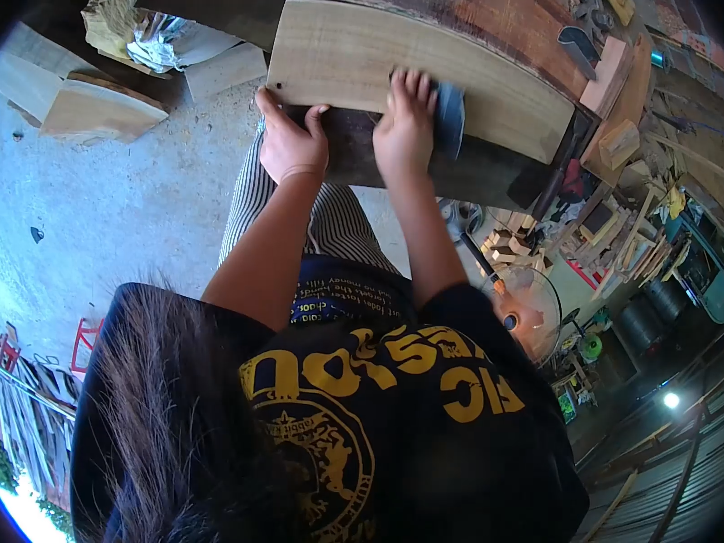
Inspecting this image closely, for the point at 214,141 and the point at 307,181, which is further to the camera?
the point at 214,141

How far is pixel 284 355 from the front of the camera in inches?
5.88

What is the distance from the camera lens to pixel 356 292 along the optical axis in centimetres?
33.3

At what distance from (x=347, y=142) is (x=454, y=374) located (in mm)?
320

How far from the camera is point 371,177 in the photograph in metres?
0.40

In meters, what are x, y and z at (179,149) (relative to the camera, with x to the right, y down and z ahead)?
(-0.755, -0.507, 0.885)

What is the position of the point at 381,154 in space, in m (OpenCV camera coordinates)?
(0.024, -0.146, 0.325)

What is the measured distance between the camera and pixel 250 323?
0.18 metres

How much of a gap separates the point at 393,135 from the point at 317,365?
10.78 inches

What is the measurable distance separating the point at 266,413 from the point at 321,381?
34mm

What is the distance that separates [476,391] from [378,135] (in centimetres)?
29.9

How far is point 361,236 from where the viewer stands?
570 millimetres

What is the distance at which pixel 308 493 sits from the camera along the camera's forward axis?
8.8 cm

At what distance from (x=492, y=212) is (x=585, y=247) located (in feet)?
2.05

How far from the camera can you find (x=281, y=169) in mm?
336

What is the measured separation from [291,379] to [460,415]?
0.366ft

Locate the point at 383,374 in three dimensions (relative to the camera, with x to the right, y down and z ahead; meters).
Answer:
(0.013, 0.063, 0.163)

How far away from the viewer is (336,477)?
0.320 feet

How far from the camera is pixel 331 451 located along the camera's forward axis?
0.347 feet
